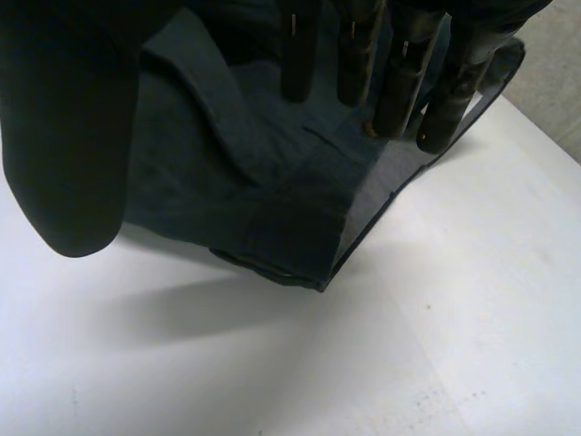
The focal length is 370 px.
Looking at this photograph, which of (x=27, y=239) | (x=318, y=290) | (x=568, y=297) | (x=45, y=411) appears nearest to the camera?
(x=45, y=411)

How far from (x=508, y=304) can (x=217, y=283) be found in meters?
0.205

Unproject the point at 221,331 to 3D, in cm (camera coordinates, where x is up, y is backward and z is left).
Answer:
(-5.0, -16.1, 3.0)

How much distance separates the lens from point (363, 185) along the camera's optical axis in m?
0.273

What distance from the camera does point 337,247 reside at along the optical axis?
218 mm

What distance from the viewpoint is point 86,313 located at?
146 mm

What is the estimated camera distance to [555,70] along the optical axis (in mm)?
613

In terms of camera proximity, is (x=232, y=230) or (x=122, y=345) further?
(x=232, y=230)

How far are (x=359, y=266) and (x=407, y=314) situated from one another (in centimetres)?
3.8

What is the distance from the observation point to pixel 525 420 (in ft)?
0.638

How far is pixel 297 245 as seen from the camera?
0.206 m

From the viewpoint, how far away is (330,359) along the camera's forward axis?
173mm

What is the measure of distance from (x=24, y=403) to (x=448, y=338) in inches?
7.86

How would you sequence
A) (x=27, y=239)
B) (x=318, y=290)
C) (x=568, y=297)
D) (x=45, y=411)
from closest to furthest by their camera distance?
1. (x=45, y=411)
2. (x=27, y=239)
3. (x=318, y=290)
4. (x=568, y=297)

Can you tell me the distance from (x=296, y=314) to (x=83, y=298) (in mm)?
94

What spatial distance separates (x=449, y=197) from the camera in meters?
0.323

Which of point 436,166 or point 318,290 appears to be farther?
point 436,166

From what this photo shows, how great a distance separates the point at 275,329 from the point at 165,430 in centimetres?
6.1

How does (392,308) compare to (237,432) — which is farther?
(392,308)

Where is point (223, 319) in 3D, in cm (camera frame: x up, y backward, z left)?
(-4.5, -16.5, 3.0)

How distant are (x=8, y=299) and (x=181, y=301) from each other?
0.211ft

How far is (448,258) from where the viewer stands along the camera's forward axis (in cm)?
26.2

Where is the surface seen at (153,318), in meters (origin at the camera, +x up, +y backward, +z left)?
(-0.042, -0.154, 0.057)
